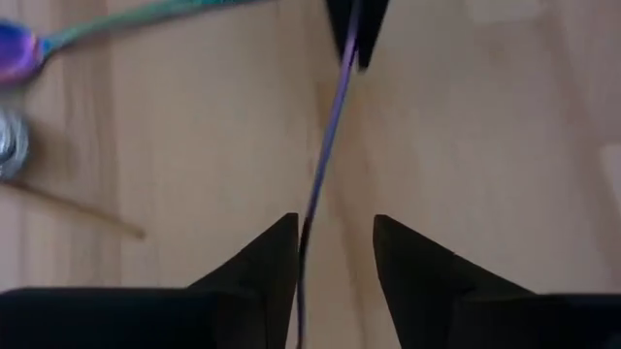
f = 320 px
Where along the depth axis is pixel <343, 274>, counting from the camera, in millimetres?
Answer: 152 millimetres.
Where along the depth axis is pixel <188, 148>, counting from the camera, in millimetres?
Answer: 163 millimetres.
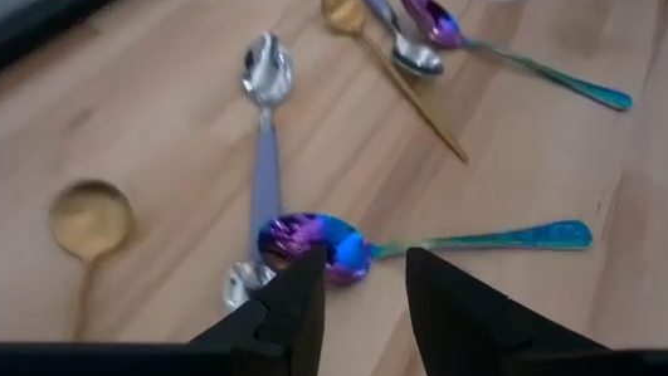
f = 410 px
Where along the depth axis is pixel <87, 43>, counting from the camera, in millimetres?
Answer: 277 millimetres.
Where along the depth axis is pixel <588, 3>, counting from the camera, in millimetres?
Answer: 392 millimetres.
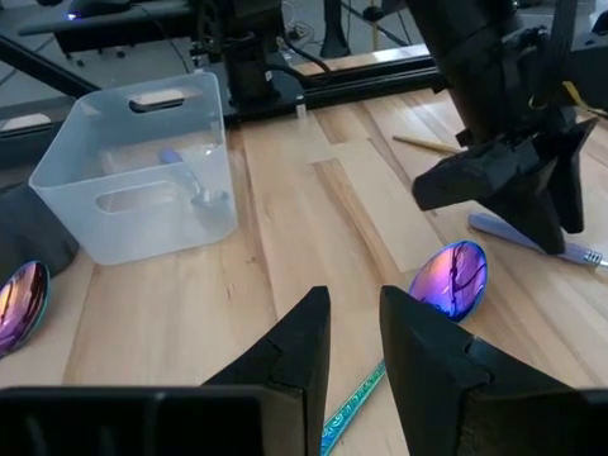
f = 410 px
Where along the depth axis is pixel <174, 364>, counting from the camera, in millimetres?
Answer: 262 millimetres.
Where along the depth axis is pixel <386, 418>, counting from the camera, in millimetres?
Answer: 219 millimetres.
